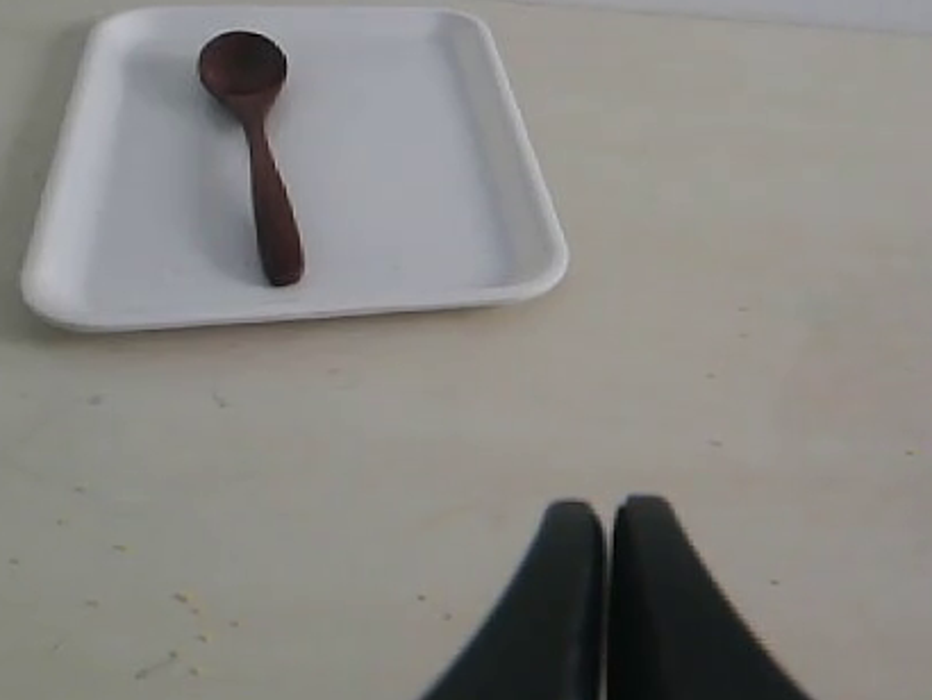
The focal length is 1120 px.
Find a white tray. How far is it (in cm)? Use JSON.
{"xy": [405, 157], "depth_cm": 50.6}
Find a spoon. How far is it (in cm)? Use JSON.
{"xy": [239, 67], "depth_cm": 52.8}
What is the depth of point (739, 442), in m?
0.383
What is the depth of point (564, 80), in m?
0.585
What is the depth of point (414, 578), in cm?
32.4
